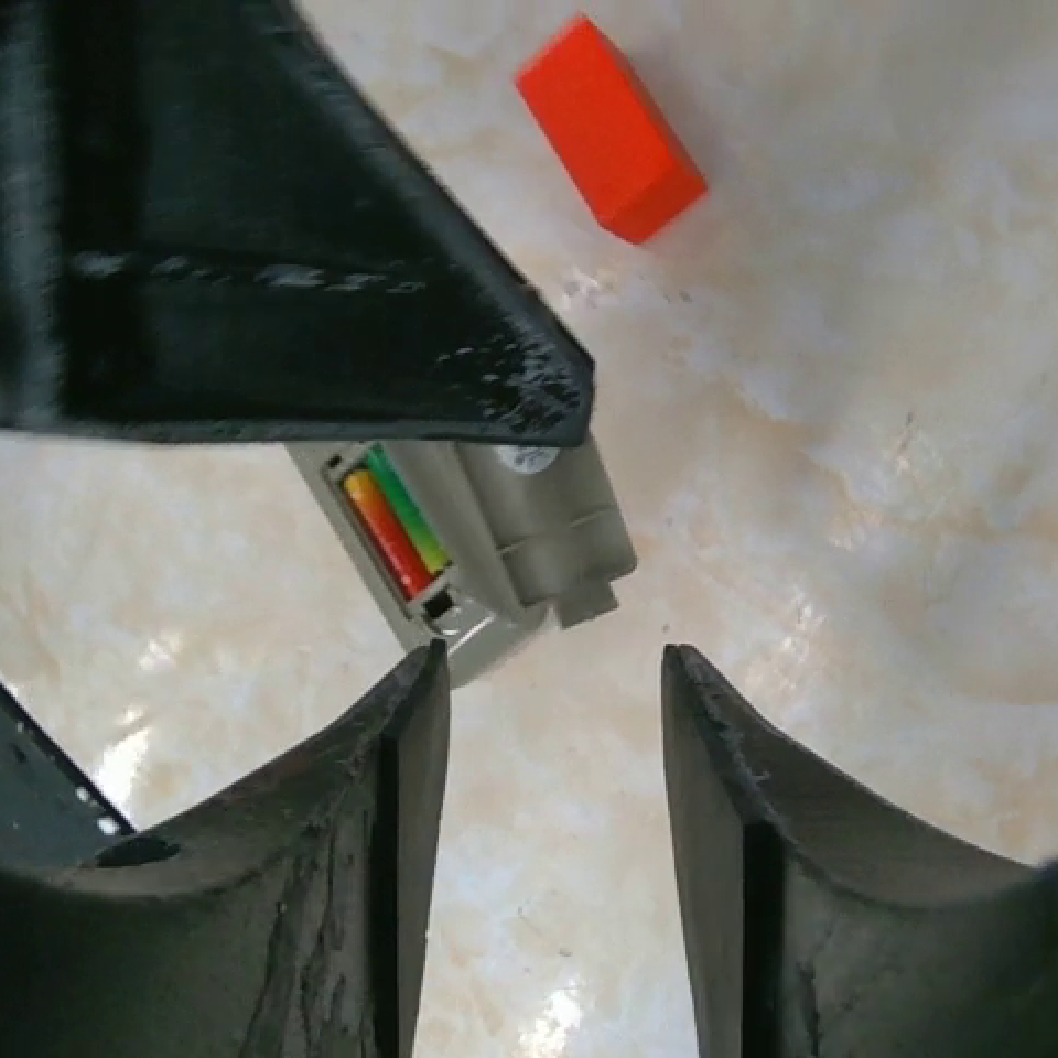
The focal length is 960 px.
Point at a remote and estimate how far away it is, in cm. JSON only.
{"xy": [527, 519], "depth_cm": 16.8}
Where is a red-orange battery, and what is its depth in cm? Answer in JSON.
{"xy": [382, 532], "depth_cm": 28.5}
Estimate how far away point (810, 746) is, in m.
0.252
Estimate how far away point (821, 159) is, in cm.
24.3
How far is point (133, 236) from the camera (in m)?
0.121
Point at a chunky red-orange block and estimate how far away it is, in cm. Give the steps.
Position in the image: (609, 131)
Edges: (560, 162), (654, 101)
Span in pixels = sqrt((654 - 560)**2 + (162 - 101)**2) = 112 px
Actual span ~ 2.8 cm
Depth = focal length * actual span / span in pixels = 960 * 2.8 / 112 = 24.0 cm
